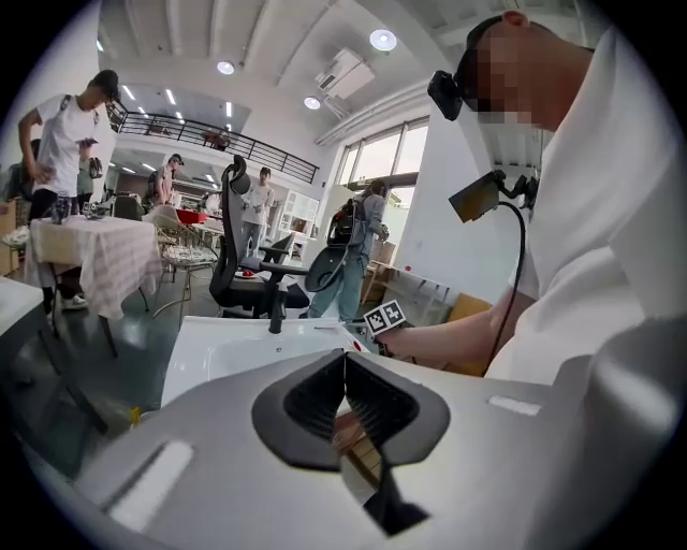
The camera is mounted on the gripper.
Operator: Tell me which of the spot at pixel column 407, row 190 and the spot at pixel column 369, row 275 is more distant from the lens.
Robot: the spot at pixel column 407, row 190
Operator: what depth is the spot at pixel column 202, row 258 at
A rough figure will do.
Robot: around 94 cm
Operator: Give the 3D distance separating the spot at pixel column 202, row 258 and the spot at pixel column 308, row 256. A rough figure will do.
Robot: around 250 cm
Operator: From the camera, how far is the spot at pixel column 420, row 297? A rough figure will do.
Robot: around 221 cm
